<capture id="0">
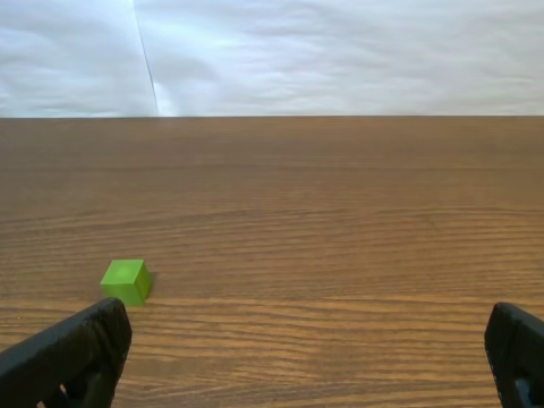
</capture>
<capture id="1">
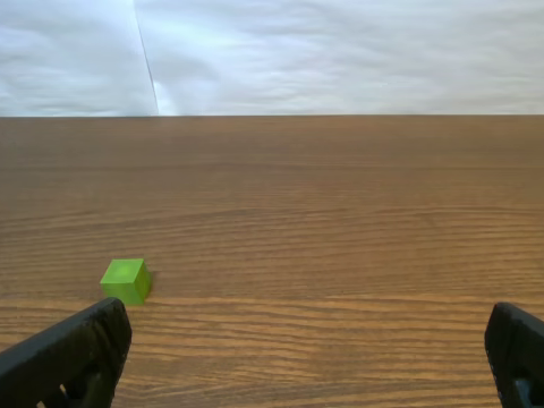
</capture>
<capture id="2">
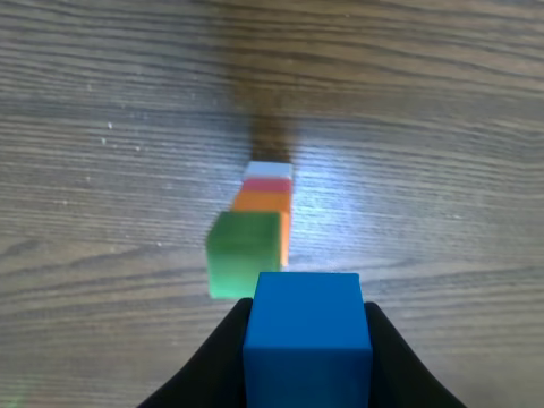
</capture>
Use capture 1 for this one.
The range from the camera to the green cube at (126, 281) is twelve inches.
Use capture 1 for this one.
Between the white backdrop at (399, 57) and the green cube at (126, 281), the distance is nineteen inches.
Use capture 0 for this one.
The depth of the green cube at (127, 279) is twelve inches.
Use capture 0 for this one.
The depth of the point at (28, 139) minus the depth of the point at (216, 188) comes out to five inches.
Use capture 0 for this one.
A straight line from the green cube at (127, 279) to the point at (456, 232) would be twelve inches long.
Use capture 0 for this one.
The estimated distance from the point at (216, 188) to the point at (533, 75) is twenty inches.
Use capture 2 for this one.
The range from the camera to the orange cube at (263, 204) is seven inches.
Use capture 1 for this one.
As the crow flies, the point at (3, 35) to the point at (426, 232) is twenty-six inches.
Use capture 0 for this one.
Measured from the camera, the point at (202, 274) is thirteen inches away.
